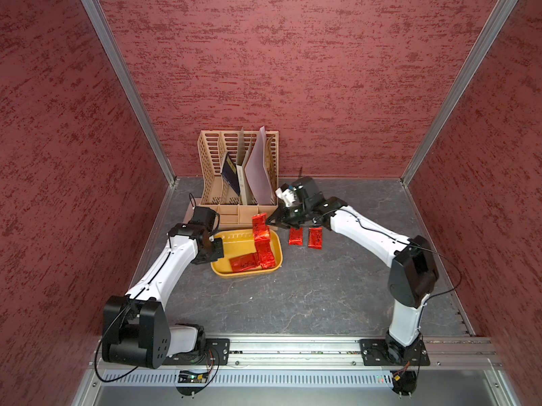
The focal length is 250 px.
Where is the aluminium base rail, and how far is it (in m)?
(294, 372), 0.744 m
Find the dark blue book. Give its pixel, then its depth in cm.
(229, 171), 101.6 cm
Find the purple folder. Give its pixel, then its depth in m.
(256, 171), 0.967 m
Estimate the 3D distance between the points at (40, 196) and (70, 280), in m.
0.241
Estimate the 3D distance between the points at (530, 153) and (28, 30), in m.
1.266
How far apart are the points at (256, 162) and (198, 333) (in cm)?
60.3
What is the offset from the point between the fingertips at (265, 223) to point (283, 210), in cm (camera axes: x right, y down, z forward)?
5.8, -4.4, -7.6
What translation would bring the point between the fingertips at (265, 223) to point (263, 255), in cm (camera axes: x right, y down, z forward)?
-1.3, 12.3, 6.7
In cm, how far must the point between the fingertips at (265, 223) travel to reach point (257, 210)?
18.1
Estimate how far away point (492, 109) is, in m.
0.775
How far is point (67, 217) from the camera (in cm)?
65.6
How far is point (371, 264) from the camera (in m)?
0.952
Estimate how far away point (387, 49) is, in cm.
81.2
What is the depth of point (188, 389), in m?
0.724
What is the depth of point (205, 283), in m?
0.898
